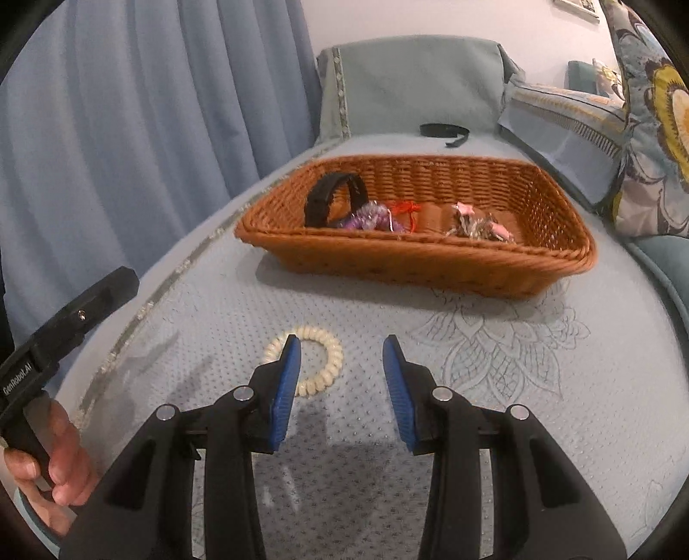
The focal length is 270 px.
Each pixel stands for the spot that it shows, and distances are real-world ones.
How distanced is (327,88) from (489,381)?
118.5 centimetres

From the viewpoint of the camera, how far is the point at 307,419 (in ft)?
0.465

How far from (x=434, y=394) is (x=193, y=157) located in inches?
27.43

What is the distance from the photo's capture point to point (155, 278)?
327mm

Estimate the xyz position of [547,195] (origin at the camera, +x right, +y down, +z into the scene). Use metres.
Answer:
(0.195, -0.081, 0.189)

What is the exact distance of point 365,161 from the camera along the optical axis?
0.309 meters

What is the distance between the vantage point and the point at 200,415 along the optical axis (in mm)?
68

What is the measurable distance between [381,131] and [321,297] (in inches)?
37.82

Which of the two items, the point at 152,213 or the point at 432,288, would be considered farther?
the point at 152,213

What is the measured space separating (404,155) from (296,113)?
0.882 m

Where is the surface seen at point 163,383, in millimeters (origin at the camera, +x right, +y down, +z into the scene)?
(-152, 88, 174)

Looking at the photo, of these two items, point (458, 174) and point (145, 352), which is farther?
point (458, 174)

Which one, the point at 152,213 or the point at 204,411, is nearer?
the point at 204,411

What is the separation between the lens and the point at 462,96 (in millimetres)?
772

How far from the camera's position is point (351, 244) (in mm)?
166

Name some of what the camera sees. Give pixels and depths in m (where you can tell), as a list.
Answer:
- wicker basket (413, 258)
- red cord (407, 209)
- cream coil hair tie (321, 359)
- purple coil tie (366, 217)
- black band (333, 198)
- blue-grey quilted sofa cover (495, 387): 0.132 m

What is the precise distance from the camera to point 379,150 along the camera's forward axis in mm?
653

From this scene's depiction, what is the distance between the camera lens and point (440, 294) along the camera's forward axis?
0.200 metres
